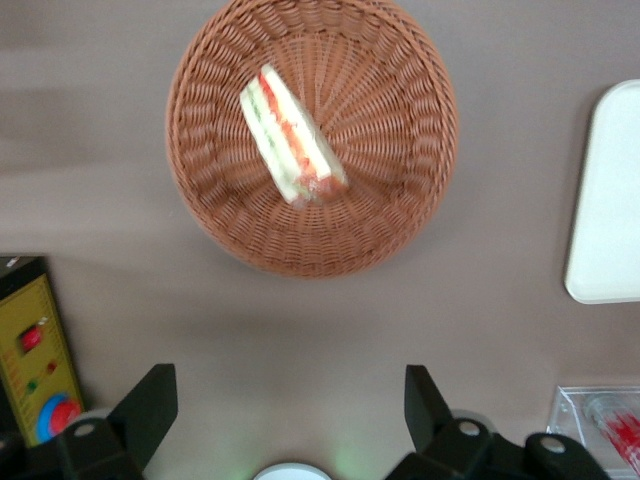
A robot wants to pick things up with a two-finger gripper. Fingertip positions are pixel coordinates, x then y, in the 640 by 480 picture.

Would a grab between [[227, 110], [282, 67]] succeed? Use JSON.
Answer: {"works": false, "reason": "slips"}

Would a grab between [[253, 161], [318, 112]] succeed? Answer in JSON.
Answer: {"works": true}

